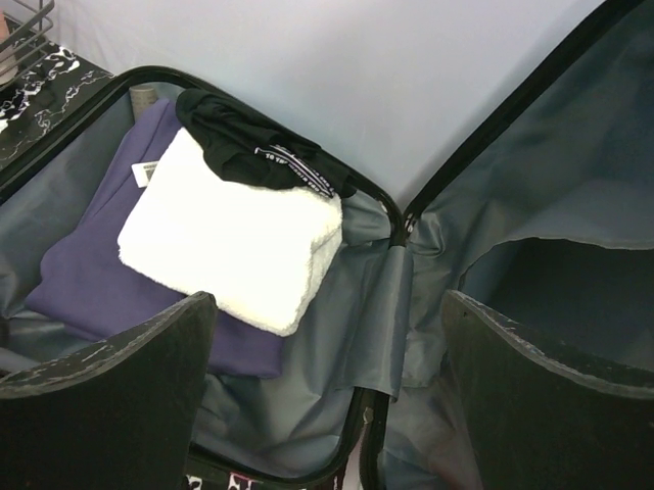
### Pick the nearer of the point at [34, 55] and the point at [469, 363].
(1) the point at [34, 55]
(2) the point at [469, 363]
2

### Tell me how far into the scene the point at [600, 335] sits, measured from the camera.
(1) 0.089 meters
(2) 0.174 meters
(3) 0.341 meters
3

### In three-dimensional space, how far apart are the point at [191, 146] and the point at [203, 432]?
(1) 0.208 meters
(2) 0.104 meters
(3) 0.295 meters
(4) 0.147 meters
3

### What's the distance to the point at [223, 334] from the camera position?
(1) 0.249 meters
(2) 0.433 meters
2

### Give the depth of the point at [185, 329] relative to the camera.
(1) 0.119 meters
(2) 0.167 meters
1

### Say the depth of the point at [203, 432].
(1) 0.381 meters
(2) 0.178 meters
(3) 0.813 meters
1

### Based on this photo, what's the distance between the point at [223, 334] and the point at [185, 329]?
(1) 0.221 meters
(2) 0.329 meters
(3) 0.148 meters
(4) 0.100 meters
2

